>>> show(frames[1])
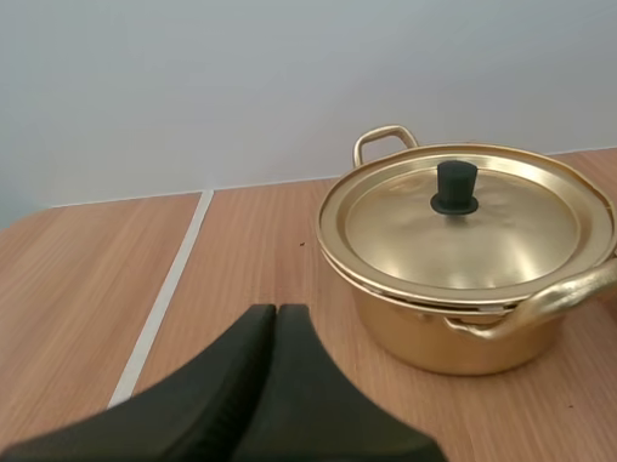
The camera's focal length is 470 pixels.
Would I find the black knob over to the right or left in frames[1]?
right
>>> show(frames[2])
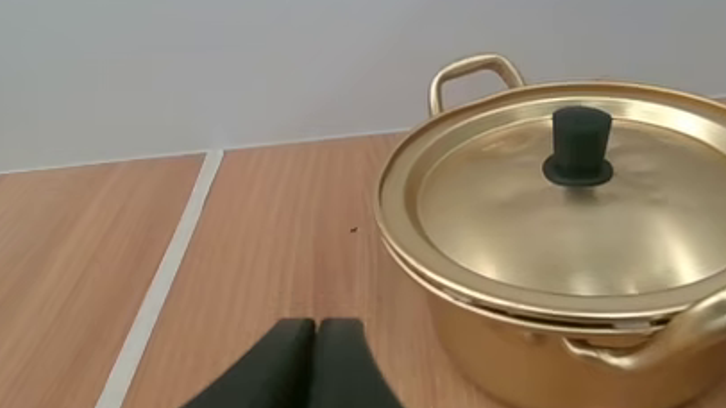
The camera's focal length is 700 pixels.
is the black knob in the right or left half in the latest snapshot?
right
